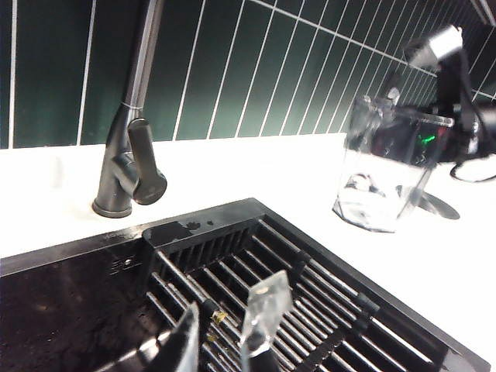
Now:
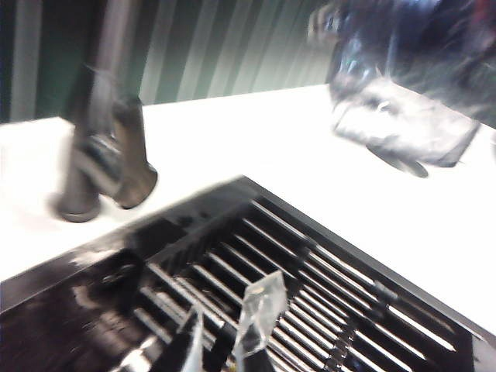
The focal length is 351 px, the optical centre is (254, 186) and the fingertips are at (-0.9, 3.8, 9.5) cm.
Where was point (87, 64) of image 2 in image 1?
[124, 102]
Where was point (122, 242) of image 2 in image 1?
[138, 232]
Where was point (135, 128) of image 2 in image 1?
[144, 141]
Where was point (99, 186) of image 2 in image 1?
[125, 188]
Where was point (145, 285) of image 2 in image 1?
[155, 270]
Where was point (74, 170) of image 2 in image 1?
[110, 178]
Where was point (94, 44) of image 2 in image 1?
[128, 88]
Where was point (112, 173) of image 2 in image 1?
[132, 177]
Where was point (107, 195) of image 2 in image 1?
[131, 197]
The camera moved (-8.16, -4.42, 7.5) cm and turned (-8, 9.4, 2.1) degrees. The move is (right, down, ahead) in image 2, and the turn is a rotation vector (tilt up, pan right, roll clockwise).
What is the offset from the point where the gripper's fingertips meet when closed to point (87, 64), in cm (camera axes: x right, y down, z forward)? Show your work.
Same point in image 1: (124, 102)
Lens distortion: small
Corrected for the turn = (124, 102) rotated by (8, -9.4, -2.1) degrees = (41, 45)
Parallax in x = 41 − 87 = -46 px
Pixels from centre = 41 − 254 = -213 px
Depth = (focal length × move right − pixels from centre × move ahead) ÷ parallax = (351 × (-8.16) − (-213) × 7.5) ÷ (-46) = (-2864.16 − (-1597.5)) ÷ (-46) = -1266.66 ÷ (-46) = 27.5 cm
Right of the camera = (x − centre x) × depth ÷ focal length = (87 − 254) × 27.5 ÷ 351 = -13.1 cm
Down from the camera = (y − centre y) × depth ÷ focal length = (64 − 186) × 27.5 ÷ 351 = -9.6 cm
From the fingertips = (right, down, depth) − fingertips = (-13.1, -9.6, 27.5) − (-0.9, 3.8, 9.5) = (-12.2, -13.4, 18.0) cm
Between the fingers? no
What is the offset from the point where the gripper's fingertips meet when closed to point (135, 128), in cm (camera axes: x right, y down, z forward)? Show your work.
Same point in image 1: (144, 141)
Lens distortion: small
Corrected for the turn = (144, 141) rotated by (8, -9.4, -2.1) degrees = (70, 90)
Parallax in x = 70 − 135 = -65 px
Pixels from centre = 70 − 254 = -184 px
Depth = (focal length × move right − pixels from centre × move ahead) ÷ parallax = (351 × (-8.16) − (-184) × 7.5) ÷ (-65) = (-2864.16 − (-1380)) ÷ (-65) = -1484.16 ÷ (-65) = 22.8 cm
Right of the camera = (x − centre x) × depth ÷ focal length = (135 − 254) × 22.8 ÷ 351 = -7.7 cm
Down from the camera = (y − centre y) × depth ÷ focal length = (128 − 186) × 22.8 ÷ 351 = -3.8 cm
From the fingertips = (right, down, depth) − fingertips = (-7.7, -3.8, 22.8) − (-0.9, 3.8, 9.5) = (-6.8, -7.6, 13.3) cm
Between the fingers? no
